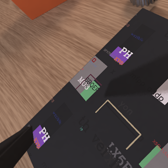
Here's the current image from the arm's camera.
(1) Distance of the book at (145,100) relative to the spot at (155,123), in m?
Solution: 0.023
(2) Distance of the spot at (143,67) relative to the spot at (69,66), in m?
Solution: 0.118
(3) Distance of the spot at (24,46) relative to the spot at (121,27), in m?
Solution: 0.194
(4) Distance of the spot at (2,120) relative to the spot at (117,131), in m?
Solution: 0.199
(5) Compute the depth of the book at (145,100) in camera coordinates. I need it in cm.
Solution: 13.9
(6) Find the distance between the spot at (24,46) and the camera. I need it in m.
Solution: 0.308
